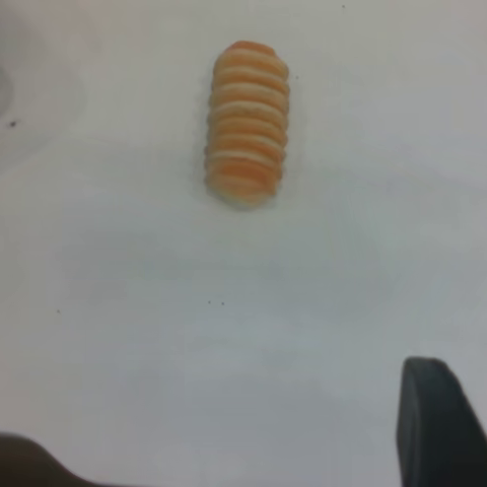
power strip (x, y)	can't see any power strip
